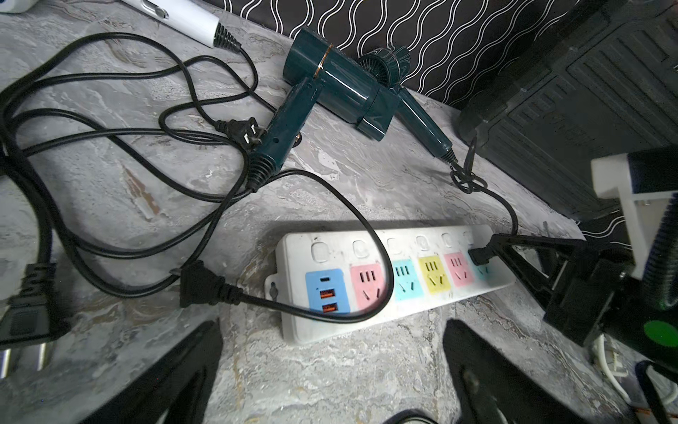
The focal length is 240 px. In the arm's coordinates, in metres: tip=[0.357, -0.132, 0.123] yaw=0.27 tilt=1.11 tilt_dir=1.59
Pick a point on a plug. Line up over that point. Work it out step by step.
Plug: pixel (480, 255)
Going straight down, the gripper lands at: (267, 350)
Error right in the picture ≈ 0.229 m
Error up in the picture ≈ 0.094 m
Picture right, in the arm's axes = (cos(yaw), sin(yaw)) = (cos(0.27), sin(0.27)) = (0.964, 0.267)
Picture up, in the arm's axes = (-sin(yaw), cos(yaw)) = (-0.267, 0.964)
Move = error right · picture right + error up · picture up = 0.229 · (0.964, 0.267) + 0.094 · (-0.267, 0.964) = (0.196, 0.152) m
Goal = tip + move = (0.357, -0.132) + (0.196, 0.152) = (0.553, 0.020) m
Length of the move = √(0.196² + 0.152²) = 0.248 m
Lined up already (within 0.02 m)? 0.248 ≥ 0.02, so no
